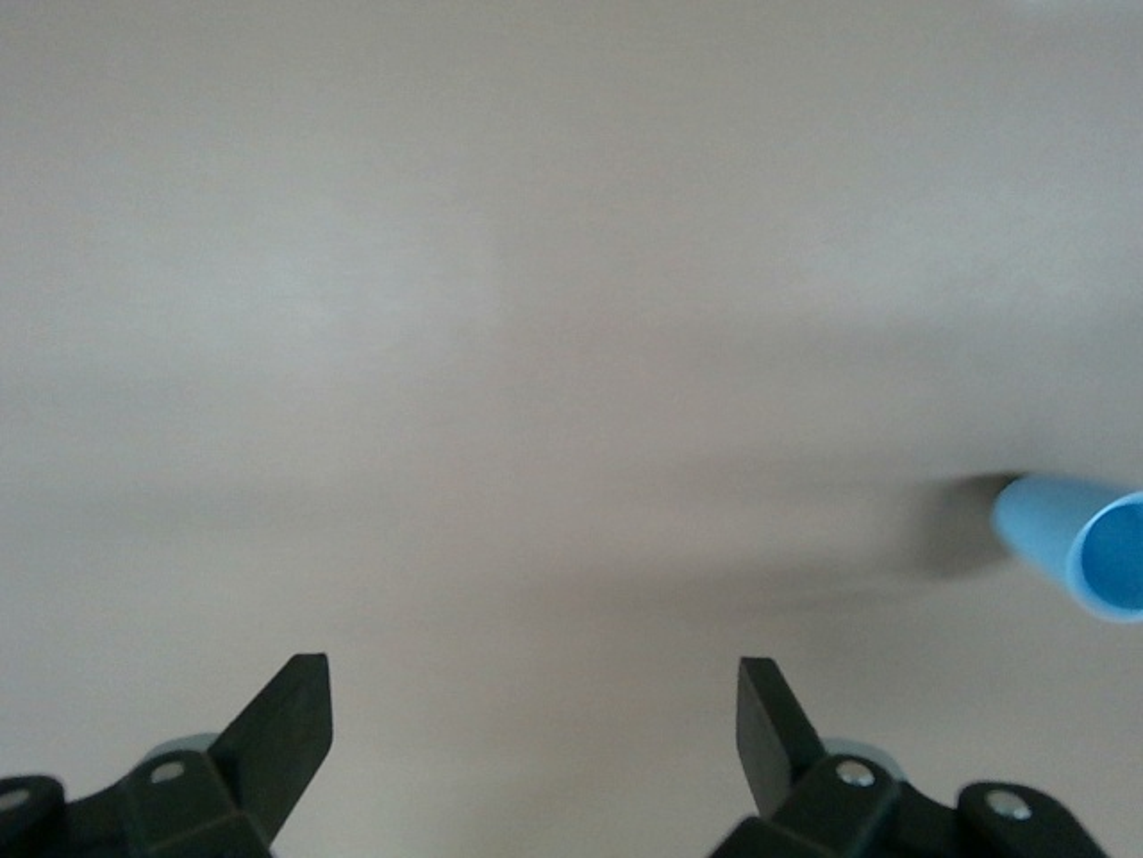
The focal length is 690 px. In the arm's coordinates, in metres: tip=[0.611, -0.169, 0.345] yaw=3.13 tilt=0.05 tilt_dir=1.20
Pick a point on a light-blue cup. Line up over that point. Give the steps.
Light-blue cup: pixel (1077, 528)
Where the gripper would land: (571, 458)
Gap right in the image ≈ 0.308 m
Gap up in the image ≈ -0.031 m
Image right, in the arm's axes = (cos(yaw), sin(yaw)) = (cos(3.13), sin(3.13)) = (-1.000, 0.012)
Image up, in the arm's axes = (-sin(yaw), cos(yaw)) = (-0.012, -1.000)
Move = gap right × image right + gap up × image up = 0.308 × (-1.000, 0.012) + (-0.031) × (-0.012, -1.000) = (-0.308, 0.035) m
New position = tip + move = (0.611, -0.169) + (-0.308, 0.035) = (0.303, -0.134) m
Distance to move = √((-0.308)² + 0.035²) = 0.310 m
Lined up to begin with (within 0.02 m)? 0.310 ≥ 0.02, so no
